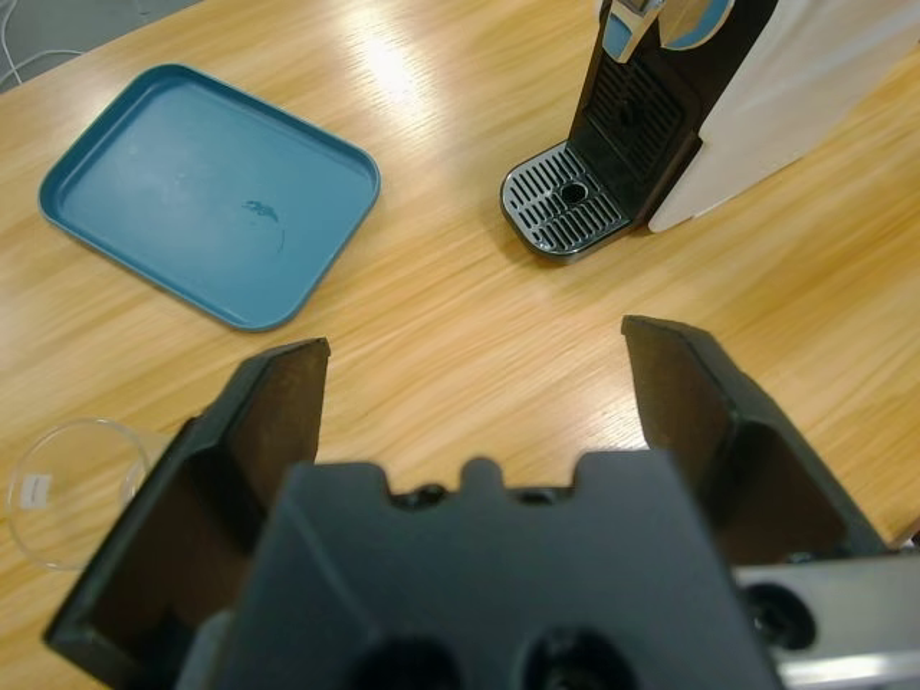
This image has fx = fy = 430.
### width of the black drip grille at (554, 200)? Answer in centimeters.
6.9

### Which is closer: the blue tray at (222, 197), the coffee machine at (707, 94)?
coffee machine

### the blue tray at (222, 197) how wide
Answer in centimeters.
17.1

